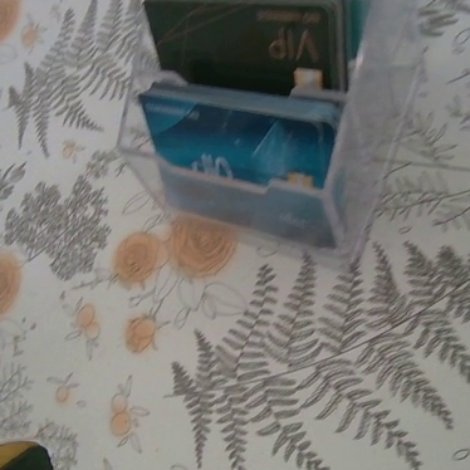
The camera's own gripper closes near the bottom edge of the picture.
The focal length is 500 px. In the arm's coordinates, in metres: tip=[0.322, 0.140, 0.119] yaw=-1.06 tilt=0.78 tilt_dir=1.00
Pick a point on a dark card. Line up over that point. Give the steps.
Dark card: at (258, 40)
Spot straight below the gripper: (417, 428)
Gap right in the image ≈ -0.038 m
Gap up in the image ≈ 0.141 m
Image right, in the arm's axes = (cos(yaw), sin(yaw)) = (cos(-1.06), sin(-1.06)) = (0.489, -0.872)
Image up, in the arm's axes = (-sin(yaw), cos(yaw)) = (0.872, 0.489)
Move = gap right × image right + gap up × image up = -0.038 × (0.489, -0.872) + 0.141 × (0.872, 0.489) = (0.104, 0.102) m
Goal = tip + move = (0.322, 0.140) + (0.104, 0.102) = (0.426, 0.242) m
Length of the move = √(0.104² + 0.102²) = 0.146 m
Lined up to begin with (within 0.02 m)? 0.146 ≥ 0.02, so no
